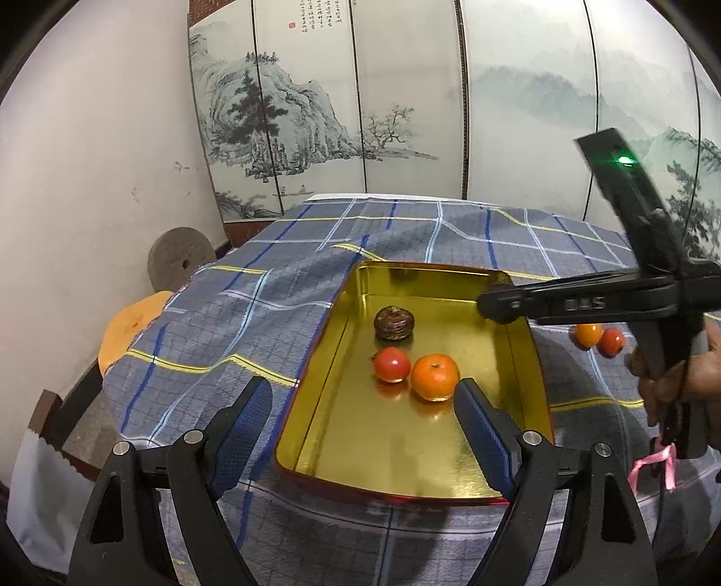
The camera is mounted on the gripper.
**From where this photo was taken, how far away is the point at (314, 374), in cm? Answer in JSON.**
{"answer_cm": 21.4}

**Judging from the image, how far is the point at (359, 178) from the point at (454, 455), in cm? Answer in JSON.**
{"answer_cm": 123.3}

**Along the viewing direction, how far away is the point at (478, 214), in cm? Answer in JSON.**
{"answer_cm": 47.5}

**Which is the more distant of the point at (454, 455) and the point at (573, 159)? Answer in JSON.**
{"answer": "point at (573, 159)"}

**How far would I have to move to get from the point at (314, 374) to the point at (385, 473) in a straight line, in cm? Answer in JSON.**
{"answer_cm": 9.5}

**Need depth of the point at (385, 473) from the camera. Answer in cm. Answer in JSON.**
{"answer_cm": 17.4}

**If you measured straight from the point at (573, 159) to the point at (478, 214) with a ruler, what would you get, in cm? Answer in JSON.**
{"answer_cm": 64.3}

